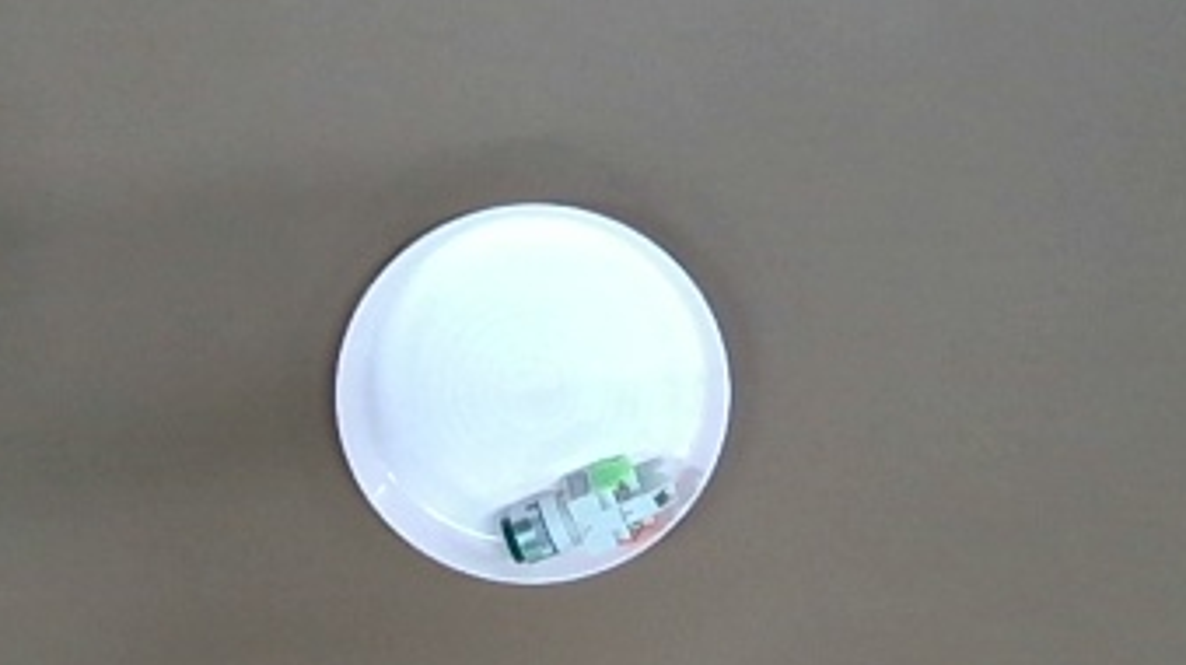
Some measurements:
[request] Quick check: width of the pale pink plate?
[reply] Approximately 187 mm.
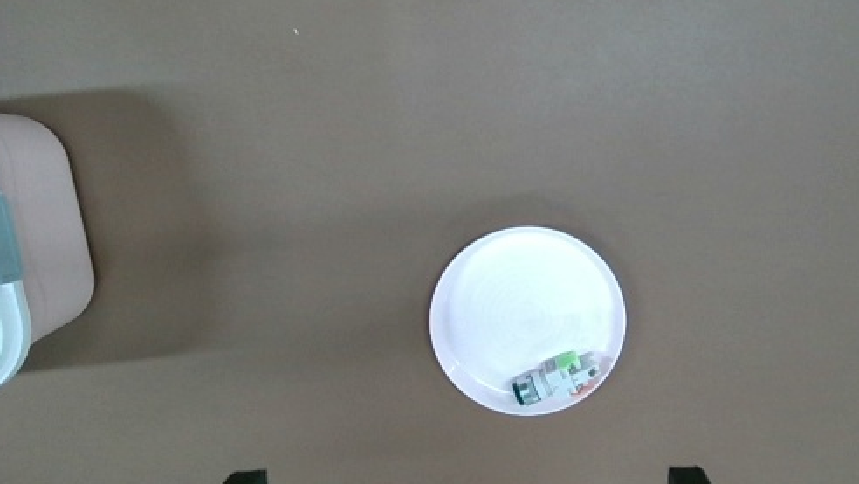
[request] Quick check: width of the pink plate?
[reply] Approximately 185 mm.
